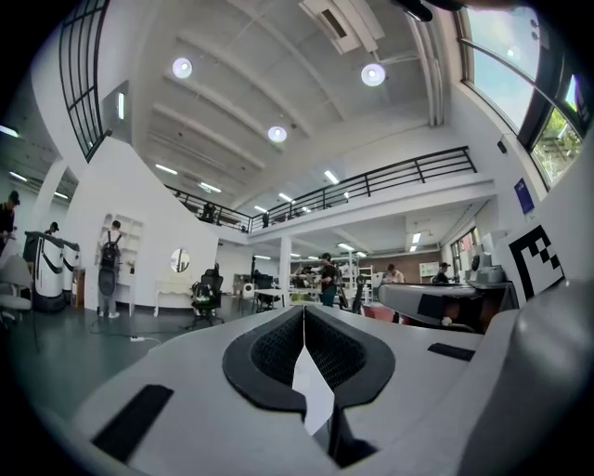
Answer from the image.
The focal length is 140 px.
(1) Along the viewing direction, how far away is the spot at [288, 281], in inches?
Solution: 159.2 inches
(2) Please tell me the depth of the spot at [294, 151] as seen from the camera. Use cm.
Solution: 508.2 centimeters
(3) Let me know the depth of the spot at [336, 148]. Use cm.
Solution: 403.5 centimeters
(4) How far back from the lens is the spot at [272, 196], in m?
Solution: 7.852 meters
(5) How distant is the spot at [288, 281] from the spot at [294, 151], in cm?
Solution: 484.8 centimeters
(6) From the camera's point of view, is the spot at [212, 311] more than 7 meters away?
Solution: no
